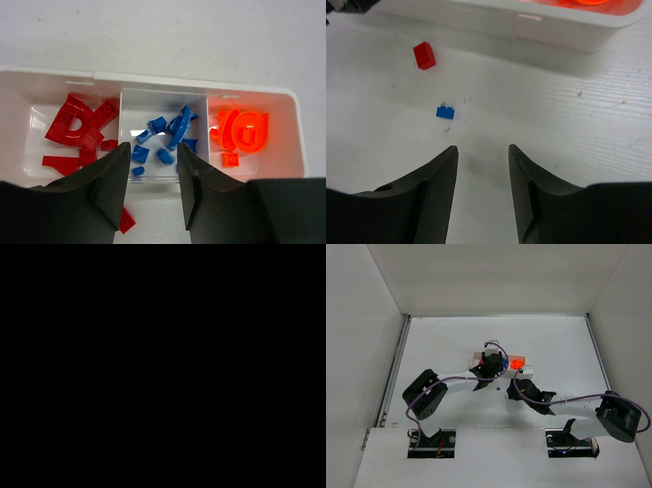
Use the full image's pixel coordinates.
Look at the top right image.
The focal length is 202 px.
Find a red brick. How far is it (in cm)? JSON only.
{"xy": [423, 55], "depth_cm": 20.4}
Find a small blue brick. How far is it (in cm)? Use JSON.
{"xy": [444, 112], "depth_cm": 20.0}
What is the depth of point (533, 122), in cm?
17.8
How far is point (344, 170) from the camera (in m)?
0.246
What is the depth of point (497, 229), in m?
0.184
